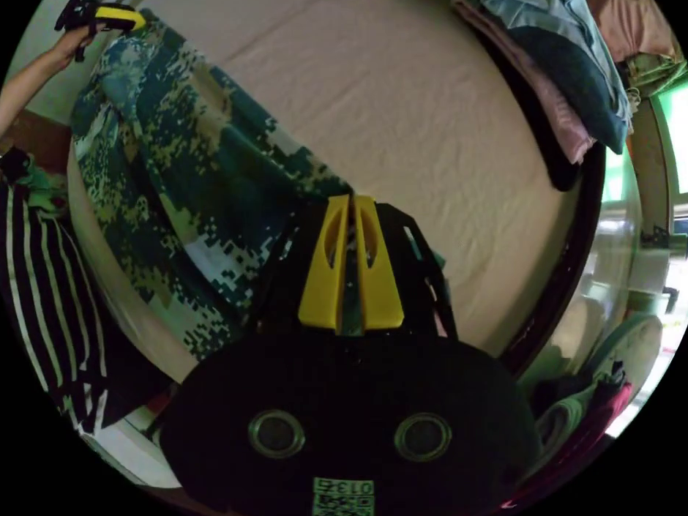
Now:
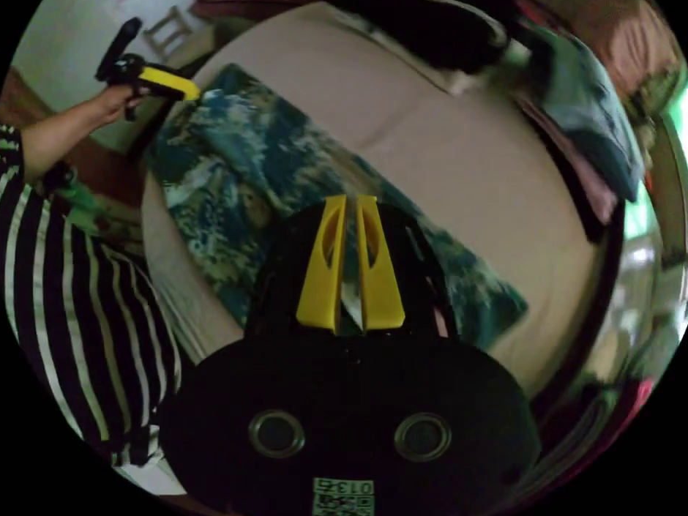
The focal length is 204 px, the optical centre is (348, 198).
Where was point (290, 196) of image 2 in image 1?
[153, 125]
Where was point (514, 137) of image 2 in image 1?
[446, 45]
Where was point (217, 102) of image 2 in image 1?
[116, 48]
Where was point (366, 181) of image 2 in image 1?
[221, 94]
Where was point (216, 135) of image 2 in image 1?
[110, 80]
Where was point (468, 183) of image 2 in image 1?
[360, 90]
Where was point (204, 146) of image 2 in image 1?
[102, 94]
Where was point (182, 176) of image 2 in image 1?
[89, 127]
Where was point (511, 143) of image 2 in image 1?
[440, 50]
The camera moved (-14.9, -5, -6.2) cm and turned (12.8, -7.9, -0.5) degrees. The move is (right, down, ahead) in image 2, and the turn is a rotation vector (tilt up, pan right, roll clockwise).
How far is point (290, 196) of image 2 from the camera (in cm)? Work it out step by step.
Match in image 1: (153, 125)
Lens distortion: too large to triangulate
Depth by eye ≈ 31.0 cm
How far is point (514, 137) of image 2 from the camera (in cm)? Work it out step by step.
Match in image 1: (446, 45)
Lens distortion: too large to triangulate
Depth by eye ≈ 32.1 cm
